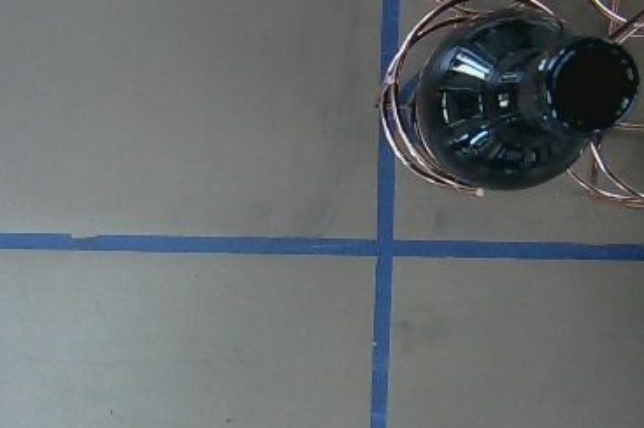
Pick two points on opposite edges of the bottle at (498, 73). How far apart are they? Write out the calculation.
Real span ≈ 7.1 cm
Endpoints: (453, 28), (578, 154)
Span in pixels = √((578 − 453)² + (154 − 28)²) = 177 px
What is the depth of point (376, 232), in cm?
49.1
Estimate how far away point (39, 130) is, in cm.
49.3
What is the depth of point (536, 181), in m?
0.328
